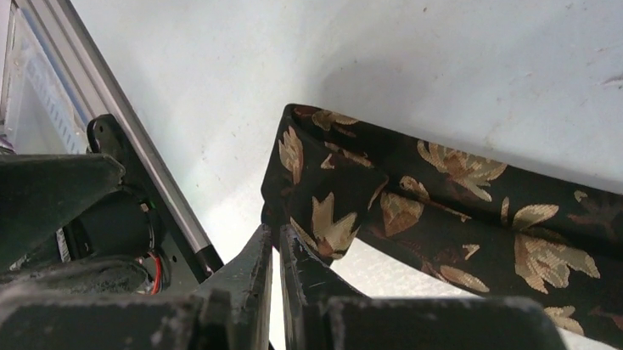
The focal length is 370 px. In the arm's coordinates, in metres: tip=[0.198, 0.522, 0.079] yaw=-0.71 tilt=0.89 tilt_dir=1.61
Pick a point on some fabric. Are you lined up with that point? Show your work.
Fabric: pixel (512, 232)
Going straight down, the gripper lands at: (354, 193)
Gap right in the picture ≈ 0.075 m
Gap up in the picture ≈ 0.000 m
Picture right, in the arm's axes = (cos(yaw), sin(yaw)) = (cos(-0.71), sin(-0.71)) = (0.758, -0.652)
Picture up, in the arm's axes = (-sin(yaw), cos(yaw)) = (0.652, 0.758)
Move = gap right × picture right + gap up × picture up = 0.075 × (0.758, -0.652) + 0.000 × (0.652, 0.758) = (0.057, -0.049) m
Goal = tip + move = (0.198, 0.522) + (0.057, -0.049) = (0.255, 0.473) m
Length of the move = √(0.057² + (-0.049)²) = 0.075 m
Lined up (within 0.02 m)? 0.075 ≥ 0.02, so no
